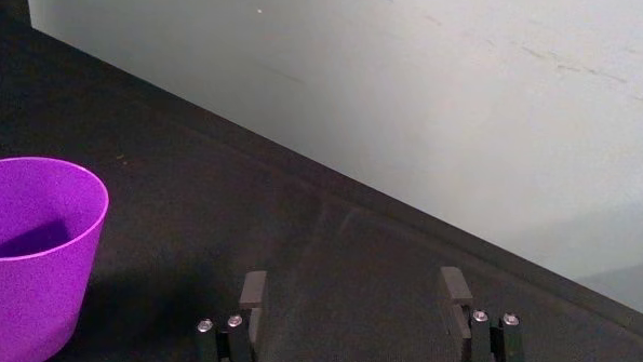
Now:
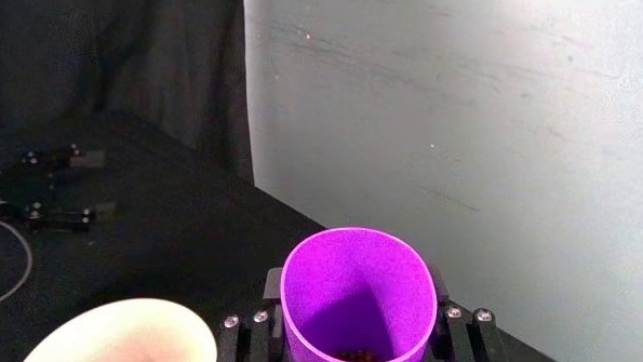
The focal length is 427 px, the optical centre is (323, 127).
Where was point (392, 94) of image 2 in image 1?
out of view
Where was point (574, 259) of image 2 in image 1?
[389, 127]
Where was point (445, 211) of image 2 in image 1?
[270, 85]
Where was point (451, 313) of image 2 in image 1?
on the gripper
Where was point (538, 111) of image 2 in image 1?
out of view
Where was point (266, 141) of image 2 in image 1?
[54, 6]
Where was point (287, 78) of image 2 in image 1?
out of view
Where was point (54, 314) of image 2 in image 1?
out of view
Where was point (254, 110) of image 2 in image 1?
out of view
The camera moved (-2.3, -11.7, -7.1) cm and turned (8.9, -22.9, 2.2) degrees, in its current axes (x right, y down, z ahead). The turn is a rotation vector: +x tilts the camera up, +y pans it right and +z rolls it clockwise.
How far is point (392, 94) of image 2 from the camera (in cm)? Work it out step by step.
Same point in image 1: out of view, so can't triangulate
Depth by eye: about 81.1 cm
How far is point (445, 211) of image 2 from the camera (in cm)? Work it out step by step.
Same point in image 1: (270, 85)
Lens distortion: small
Corrected for the turn = (270, 85) rotated by (-8.9, 22.9, -2.2) degrees = (444, 151)
Shift in y = 151 - 211 = -60 px
Pixels from centre = 151 - 127 = 24 px
Depth = (focal length * move down - pixels from centre * move ahead) / shift = (427 * (-11.7) - 24 * (-7.1)) / (-60) = (-4995.9 - (-170.4)) / (-60) = -4825.5 / (-60) = 80.4 cm
